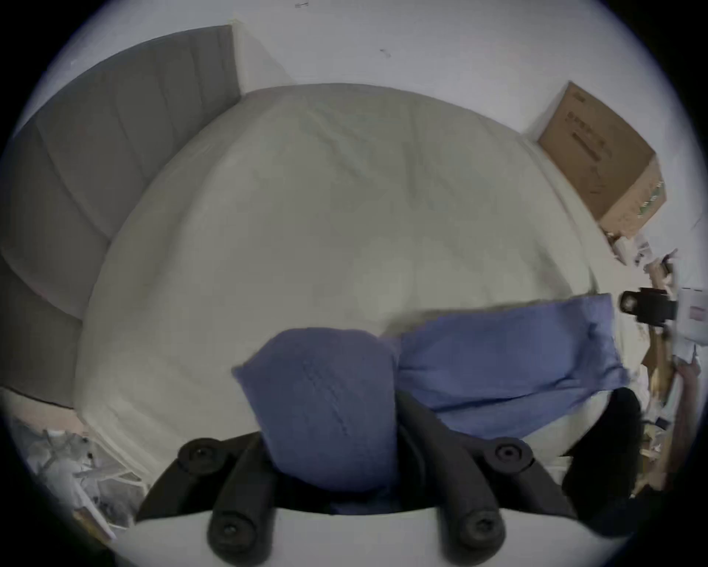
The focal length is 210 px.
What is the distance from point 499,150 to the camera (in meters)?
0.44

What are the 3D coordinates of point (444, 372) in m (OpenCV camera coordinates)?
(0.087, 0.084, 0.178)

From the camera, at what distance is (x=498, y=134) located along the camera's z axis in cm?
52.4

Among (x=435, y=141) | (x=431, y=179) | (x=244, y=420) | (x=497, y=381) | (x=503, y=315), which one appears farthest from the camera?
(x=435, y=141)

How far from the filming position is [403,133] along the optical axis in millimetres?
376

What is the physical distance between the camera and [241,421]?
5.66 inches

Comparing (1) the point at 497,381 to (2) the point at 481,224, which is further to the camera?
(2) the point at 481,224

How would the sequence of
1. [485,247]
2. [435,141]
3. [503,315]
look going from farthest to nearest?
[435,141], [485,247], [503,315]

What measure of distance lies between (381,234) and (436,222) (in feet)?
0.28

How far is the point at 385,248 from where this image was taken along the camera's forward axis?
233mm

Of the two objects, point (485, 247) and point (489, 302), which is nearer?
point (489, 302)

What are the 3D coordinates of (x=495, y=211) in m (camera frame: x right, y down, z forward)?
(0.243, -0.126, 0.293)

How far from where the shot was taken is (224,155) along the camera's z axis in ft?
1.00

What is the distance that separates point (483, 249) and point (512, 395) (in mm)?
195

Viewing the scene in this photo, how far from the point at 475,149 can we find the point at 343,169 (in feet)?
1.24

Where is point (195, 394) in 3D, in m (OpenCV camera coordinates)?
(-0.154, 0.107, 0.146)

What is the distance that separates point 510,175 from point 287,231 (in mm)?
520

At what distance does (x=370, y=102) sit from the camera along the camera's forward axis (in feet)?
1.54

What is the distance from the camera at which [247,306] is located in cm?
19.0

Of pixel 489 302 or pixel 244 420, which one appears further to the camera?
pixel 489 302

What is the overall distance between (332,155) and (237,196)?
16.7 cm

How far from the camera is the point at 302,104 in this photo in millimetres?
441

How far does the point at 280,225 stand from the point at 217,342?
149 mm
